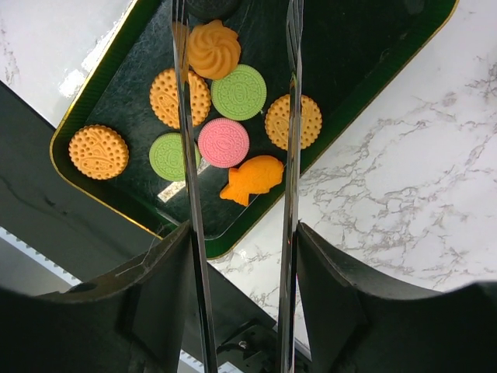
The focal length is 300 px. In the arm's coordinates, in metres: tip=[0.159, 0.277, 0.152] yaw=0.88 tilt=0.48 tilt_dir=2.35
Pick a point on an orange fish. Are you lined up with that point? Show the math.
Orange fish: pixel (261, 172)
Where the gripper would land: (237, 155)
Gap right in the picture: about 0.021 m
Gap up in the picture: about -0.014 m
Picture right, in the arm's axes = (cos(yaw), sin(yaw)) = (cos(0.88), sin(0.88)) = (0.637, 0.771)
Picture up, in the arm's axes = (-sin(yaw), cos(yaw)) = (-0.771, 0.637)
Move = gap right * picture right + gap up * picture up = 0.021 * (0.637, 0.771) + (-0.014) * (-0.771, 0.637) = (0.024, 0.007) m
Target = tip + move = (0.159, 0.277) + (0.024, 0.007) = (0.183, 0.284) m
Length of the move = sqrt(0.024^2 + 0.007^2) = 0.025 m
Lined up (within 0.02 m)? 0.025 >= 0.02, so no
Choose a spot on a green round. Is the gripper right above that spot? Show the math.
Green round: pixel (238, 95)
Where the gripper would land: (237, 155)
Gap right in the picture: about 0.003 m
Gap up in the picture: about 0.052 m
Picture right, in the arm's axes = (cos(yaw), sin(yaw)) = (cos(0.88), sin(0.88)) = (0.637, 0.771)
Picture up, in the arm's axes = (-sin(yaw), cos(yaw)) = (-0.771, 0.637)
Move = gap right * picture right + gap up * picture up = 0.003 * (0.637, 0.771) + 0.052 * (-0.771, 0.637) = (-0.038, 0.035) m
Target = tip + move = (0.159, 0.277) + (-0.038, 0.035) = (0.121, 0.312) m
Length of the move = sqrt((-0.038)^2 + 0.035^2) = 0.052 m
Lined up (within 0.02 m)? 0.052 >= 0.02, so no
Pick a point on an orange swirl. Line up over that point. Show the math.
Orange swirl: pixel (214, 50)
Where the gripper would land: (237, 155)
Gap right in the picture: about -0.015 m
Gap up in the picture: about 0.085 m
Picture right, in the arm's axes = (cos(yaw), sin(yaw)) = (cos(0.88), sin(0.88)) = (0.637, 0.771)
Picture up, in the arm's axes = (-sin(yaw), cos(yaw)) = (-0.771, 0.637)
Move = gap right * picture right + gap up * picture up = -0.015 * (0.637, 0.771) + 0.085 * (-0.771, 0.637) = (-0.075, 0.043) m
Target = tip + move = (0.159, 0.277) + (-0.075, 0.043) = (0.084, 0.320) m
Length of the move = sqrt((-0.075)^2 + 0.043^2) = 0.086 m
Lined up to begin with (within 0.02 m)? 0.086 >= 0.02, so no
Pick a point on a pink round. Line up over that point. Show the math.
Pink round: pixel (223, 137)
Where the gripper would land: (237, 155)
Gap right in the picture: about -0.011 m
Gap up in the picture: about 0.017 m
Picture right, in the arm's axes = (cos(yaw), sin(yaw)) = (cos(0.88), sin(0.88)) = (0.637, 0.771)
Picture up, in the arm's axes = (-sin(yaw), cos(yaw)) = (-0.771, 0.637)
Move = gap right * picture right + gap up * picture up = -0.011 * (0.637, 0.771) + 0.017 * (-0.771, 0.637) = (-0.020, 0.002) m
Target = tip + move = (0.159, 0.277) + (-0.020, 0.002) = (0.139, 0.279) m
Length of the move = sqrt((-0.020)^2 + 0.002^2) = 0.02010 m
Lined up to begin with (within 0.02 m)? 0.02010 >= 0.02, so no
